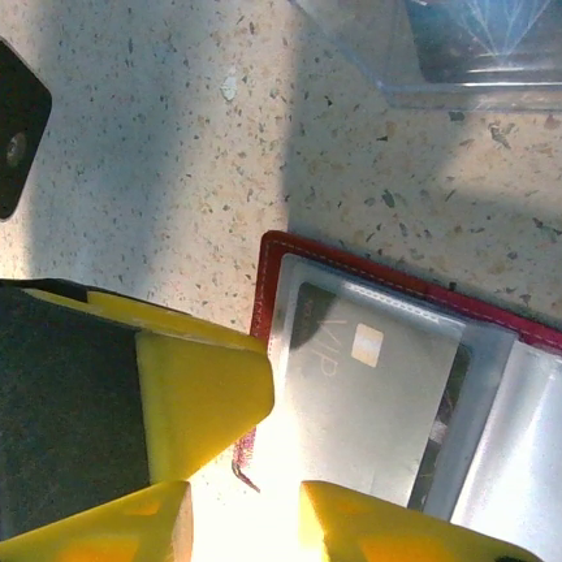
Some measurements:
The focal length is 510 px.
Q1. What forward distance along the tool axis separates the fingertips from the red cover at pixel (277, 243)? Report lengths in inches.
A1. Approx. 3.6 inches.

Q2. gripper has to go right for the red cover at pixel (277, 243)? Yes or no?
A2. yes

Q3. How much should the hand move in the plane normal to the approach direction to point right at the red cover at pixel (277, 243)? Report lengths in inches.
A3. Right by 0.4 inches / up by 0.8 inches.

